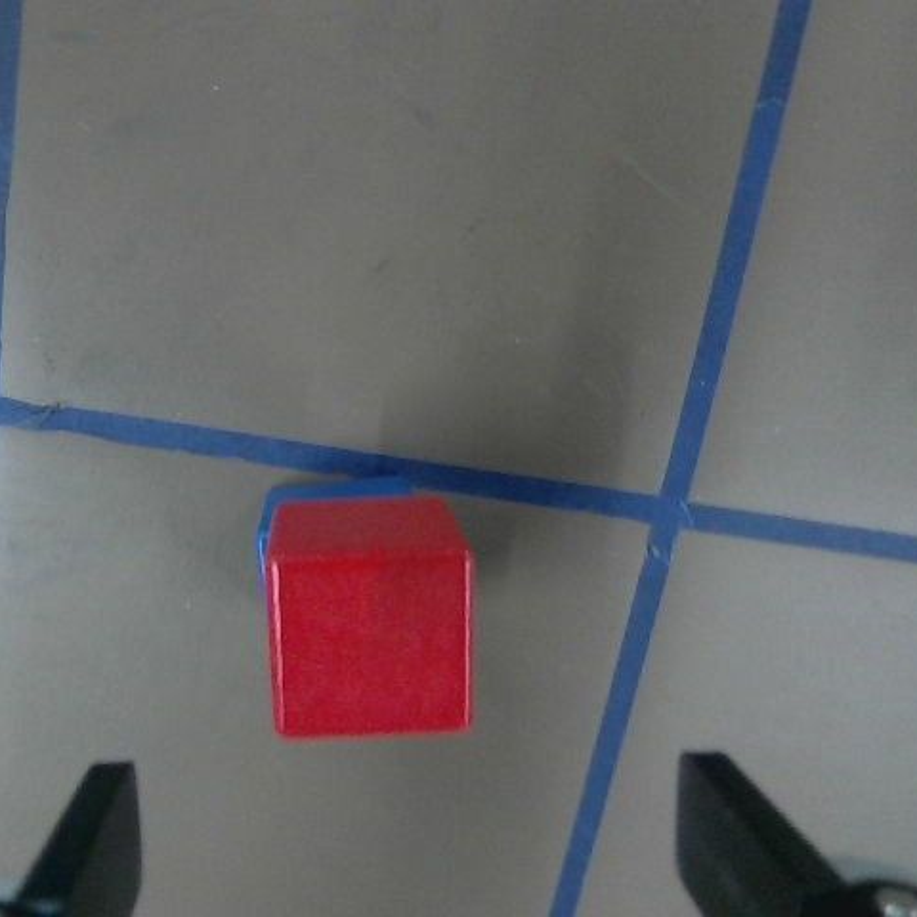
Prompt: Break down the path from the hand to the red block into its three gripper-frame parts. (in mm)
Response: Left: 5 millimeters; up: 24 millimeters; forward: 51 millimeters.

